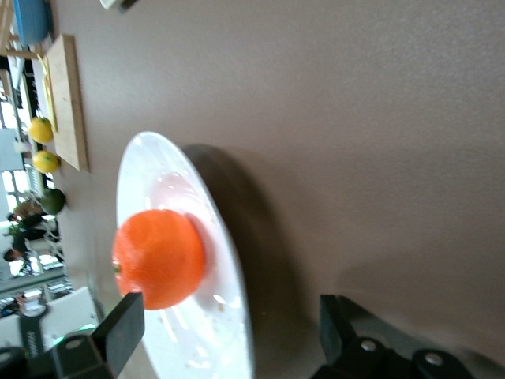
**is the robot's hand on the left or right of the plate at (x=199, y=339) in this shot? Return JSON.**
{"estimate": "right"}

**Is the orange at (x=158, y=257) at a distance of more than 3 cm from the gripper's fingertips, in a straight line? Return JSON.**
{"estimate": true}

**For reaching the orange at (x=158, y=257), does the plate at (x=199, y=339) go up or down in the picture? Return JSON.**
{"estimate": "up"}

